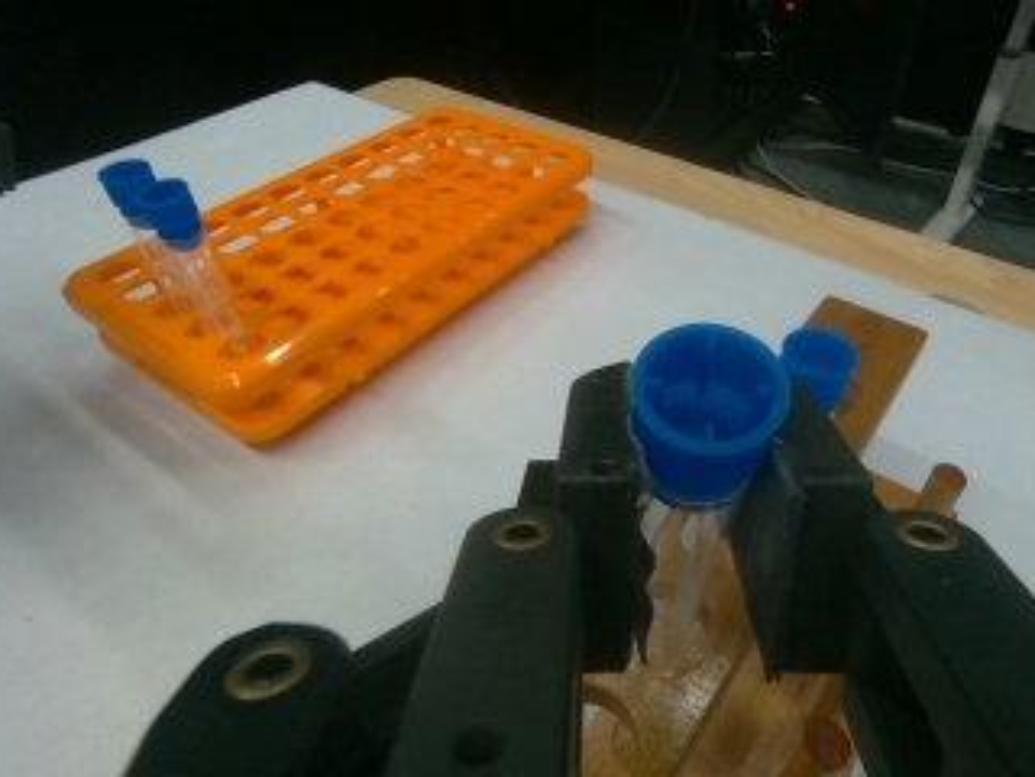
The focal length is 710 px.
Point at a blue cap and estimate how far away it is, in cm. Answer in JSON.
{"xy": [713, 383], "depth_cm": 8.5}
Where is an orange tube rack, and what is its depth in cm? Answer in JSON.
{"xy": [360, 247], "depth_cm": 32.6}
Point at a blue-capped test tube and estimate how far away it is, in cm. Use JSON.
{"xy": [169, 208], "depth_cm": 22.3}
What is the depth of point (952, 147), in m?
1.953
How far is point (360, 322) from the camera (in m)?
0.300
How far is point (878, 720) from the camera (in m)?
0.067
